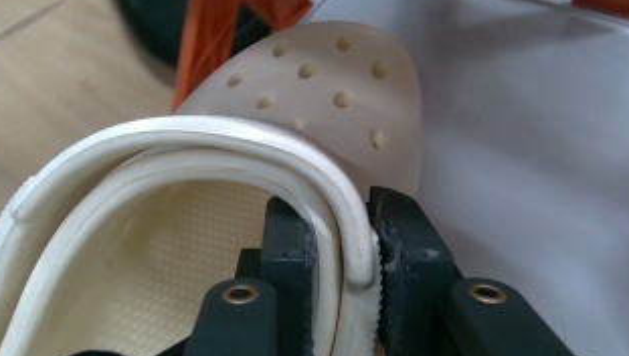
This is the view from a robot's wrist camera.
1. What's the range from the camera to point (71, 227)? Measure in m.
Approximately 0.092 m.
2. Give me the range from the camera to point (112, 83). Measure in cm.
About 27.7 cm from the camera.
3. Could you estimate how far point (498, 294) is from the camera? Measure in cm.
Point (498, 294) sits about 7.2 cm away.
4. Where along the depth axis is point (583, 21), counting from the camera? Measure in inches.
11.3 in or so.
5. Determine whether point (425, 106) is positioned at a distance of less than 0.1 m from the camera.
no
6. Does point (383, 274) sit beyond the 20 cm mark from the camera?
no
